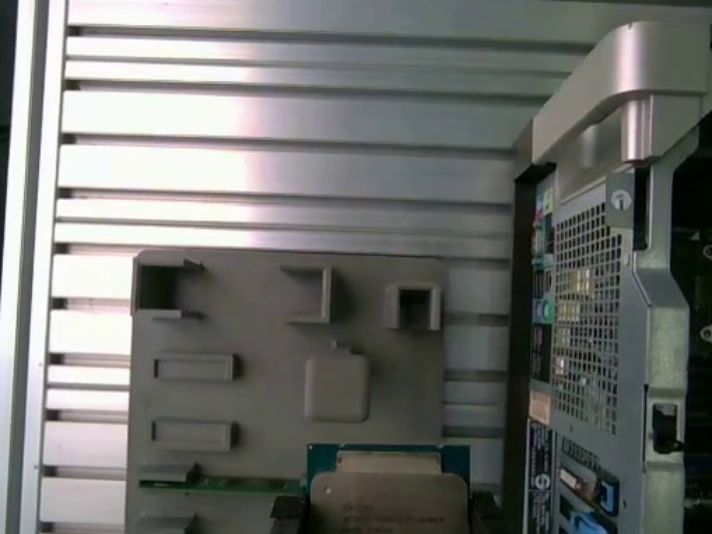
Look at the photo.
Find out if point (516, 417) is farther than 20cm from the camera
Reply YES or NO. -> YES
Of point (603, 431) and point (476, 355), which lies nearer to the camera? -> Point (603, 431)
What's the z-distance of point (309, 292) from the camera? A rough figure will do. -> Roughly 39cm
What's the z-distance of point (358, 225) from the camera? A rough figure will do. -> Roughly 40cm
